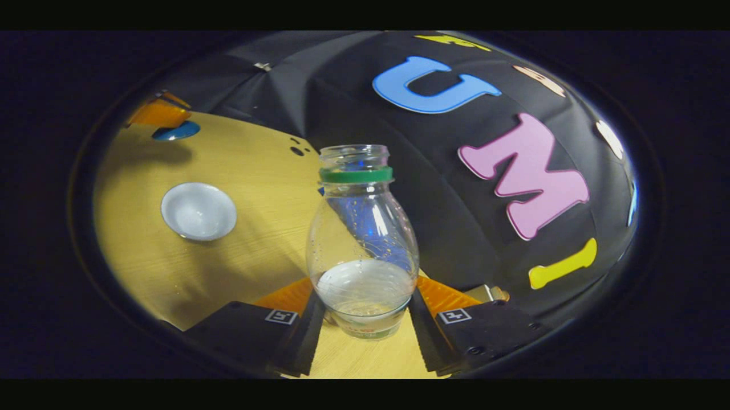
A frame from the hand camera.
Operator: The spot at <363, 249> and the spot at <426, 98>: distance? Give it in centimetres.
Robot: 50.3 cm
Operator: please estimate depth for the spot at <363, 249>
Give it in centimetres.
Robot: 8.8 cm
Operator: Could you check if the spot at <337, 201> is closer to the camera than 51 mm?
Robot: no
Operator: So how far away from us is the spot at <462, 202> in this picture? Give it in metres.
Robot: 0.446 m
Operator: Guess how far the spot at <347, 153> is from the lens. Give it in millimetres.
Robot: 81 mm
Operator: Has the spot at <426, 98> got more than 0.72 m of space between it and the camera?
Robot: no
